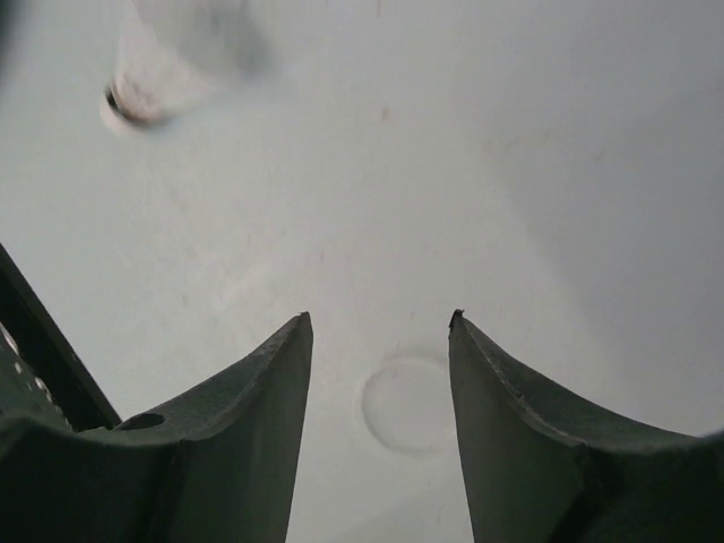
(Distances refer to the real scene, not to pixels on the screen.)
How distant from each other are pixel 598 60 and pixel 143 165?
0.844 feet

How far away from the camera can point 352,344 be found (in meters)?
0.29

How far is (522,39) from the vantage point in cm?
24.4

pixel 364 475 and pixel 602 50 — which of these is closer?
pixel 602 50

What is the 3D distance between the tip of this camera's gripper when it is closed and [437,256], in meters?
0.13

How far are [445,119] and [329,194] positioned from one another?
0.07 meters

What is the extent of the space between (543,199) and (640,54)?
84mm

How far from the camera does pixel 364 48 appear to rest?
10.18 inches

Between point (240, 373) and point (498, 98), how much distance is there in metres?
0.21

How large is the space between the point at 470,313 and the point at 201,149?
17.9 centimetres

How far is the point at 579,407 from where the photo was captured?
0.08 meters

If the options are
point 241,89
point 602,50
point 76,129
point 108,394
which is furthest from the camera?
point 108,394

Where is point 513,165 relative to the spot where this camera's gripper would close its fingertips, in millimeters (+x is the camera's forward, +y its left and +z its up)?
(105, -75, 73)

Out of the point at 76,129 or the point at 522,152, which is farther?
the point at 76,129

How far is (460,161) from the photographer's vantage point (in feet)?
0.85

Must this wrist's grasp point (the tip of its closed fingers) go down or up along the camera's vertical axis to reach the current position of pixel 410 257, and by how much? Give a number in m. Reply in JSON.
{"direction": "up", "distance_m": 0.025}

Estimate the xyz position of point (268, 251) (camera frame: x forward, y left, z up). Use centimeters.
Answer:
(28.6, 5.4, 1.2)

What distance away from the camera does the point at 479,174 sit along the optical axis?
0.846 feet

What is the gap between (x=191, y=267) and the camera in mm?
296

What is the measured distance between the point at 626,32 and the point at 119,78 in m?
0.26

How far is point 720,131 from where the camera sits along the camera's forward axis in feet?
0.77

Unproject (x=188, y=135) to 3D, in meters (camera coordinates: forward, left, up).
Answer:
(0.284, 0.099, 0.078)

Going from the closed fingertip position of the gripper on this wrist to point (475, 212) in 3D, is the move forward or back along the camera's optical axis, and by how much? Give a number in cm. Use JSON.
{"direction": "forward", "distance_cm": 11.2}

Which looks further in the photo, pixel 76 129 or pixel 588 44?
pixel 76 129

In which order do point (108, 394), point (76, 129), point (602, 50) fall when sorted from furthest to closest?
1. point (108, 394)
2. point (76, 129)
3. point (602, 50)

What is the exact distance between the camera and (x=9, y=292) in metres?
0.33

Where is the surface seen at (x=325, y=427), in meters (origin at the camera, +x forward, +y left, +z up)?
(0.297, 0.022, -0.094)
